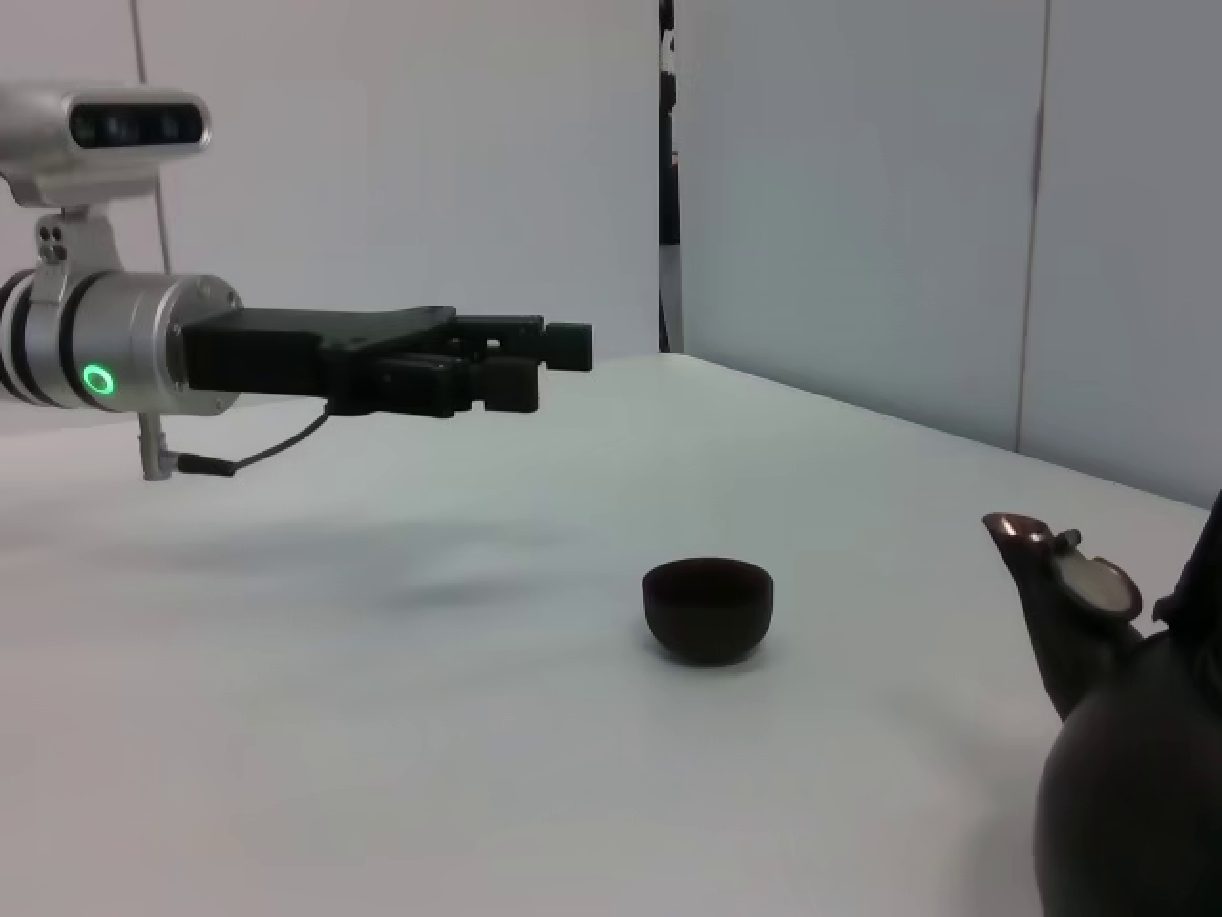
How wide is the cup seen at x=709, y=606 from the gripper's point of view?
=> 1.9 in
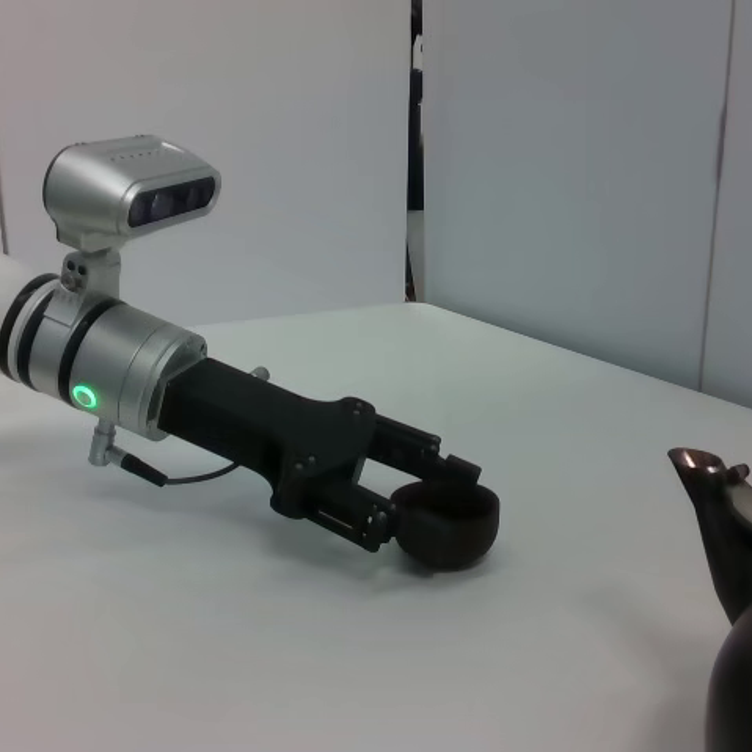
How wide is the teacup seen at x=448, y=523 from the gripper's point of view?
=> 1.9 in
